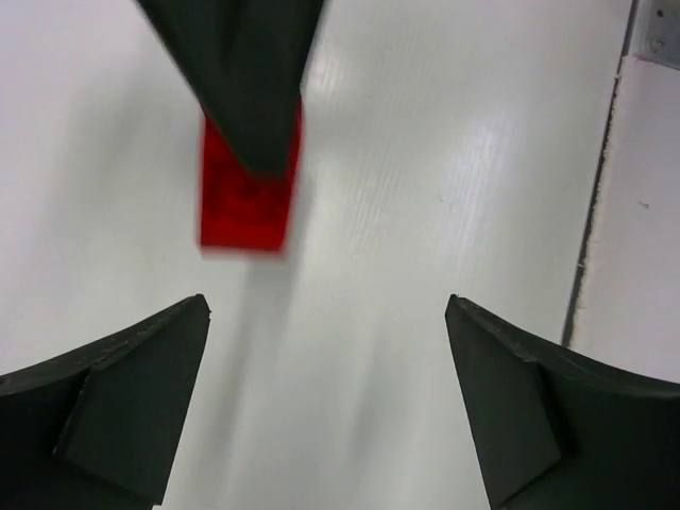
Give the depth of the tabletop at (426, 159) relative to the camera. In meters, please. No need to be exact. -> 0.33 m
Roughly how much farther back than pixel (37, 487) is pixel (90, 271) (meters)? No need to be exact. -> 0.22 m
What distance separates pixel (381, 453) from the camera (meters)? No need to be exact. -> 0.31 m
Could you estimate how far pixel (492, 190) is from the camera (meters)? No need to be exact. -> 0.33 m
